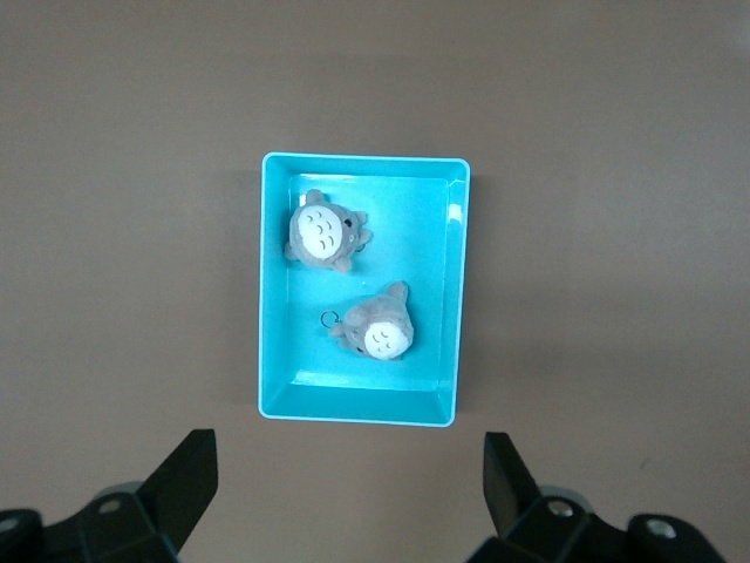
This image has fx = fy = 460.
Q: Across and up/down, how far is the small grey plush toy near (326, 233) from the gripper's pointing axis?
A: It's 0.056 metres left and 0.092 metres up.
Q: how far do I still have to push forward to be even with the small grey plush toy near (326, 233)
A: 0.414 metres along the approach axis.
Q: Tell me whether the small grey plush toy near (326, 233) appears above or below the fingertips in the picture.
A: In the picture, the small grey plush toy near (326, 233) is above the fingertips.
